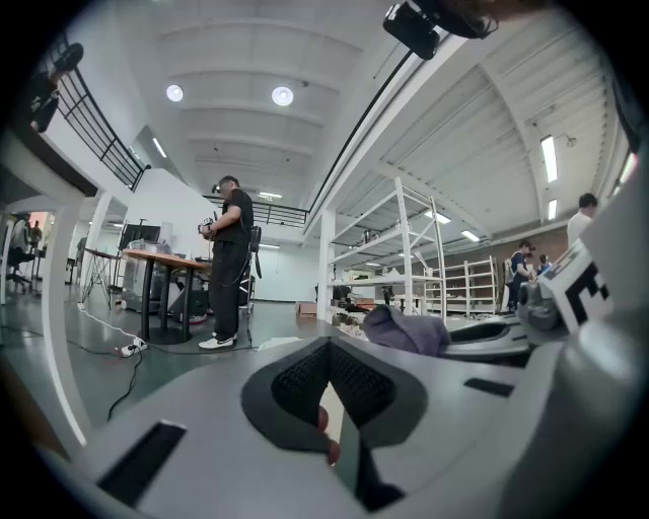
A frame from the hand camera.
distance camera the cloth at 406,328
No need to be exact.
13 centimeters
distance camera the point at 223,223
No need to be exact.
119 centimeters
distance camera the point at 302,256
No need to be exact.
635 centimeters
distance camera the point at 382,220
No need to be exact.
200 centimeters
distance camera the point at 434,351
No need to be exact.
12 centimeters
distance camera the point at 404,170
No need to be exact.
227 centimeters
